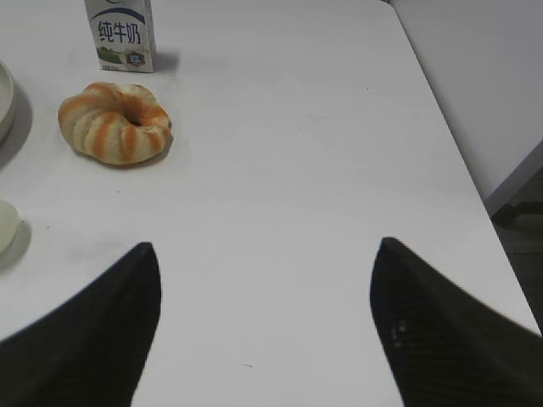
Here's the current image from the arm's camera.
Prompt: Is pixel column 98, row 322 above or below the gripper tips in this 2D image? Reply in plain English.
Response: Pixel column 98, row 322 appears below the gripper tips in the 2D image.

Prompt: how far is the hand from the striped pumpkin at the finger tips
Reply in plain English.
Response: Roughly 32.2 cm.

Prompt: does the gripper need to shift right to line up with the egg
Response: nope

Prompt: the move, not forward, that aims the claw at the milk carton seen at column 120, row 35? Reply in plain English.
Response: 15.9 cm to the left and 3.5 cm up should do it.

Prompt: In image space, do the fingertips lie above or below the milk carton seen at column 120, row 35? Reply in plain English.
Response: In the photo, the fingertips are below the milk carton seen at column 120, row 35.

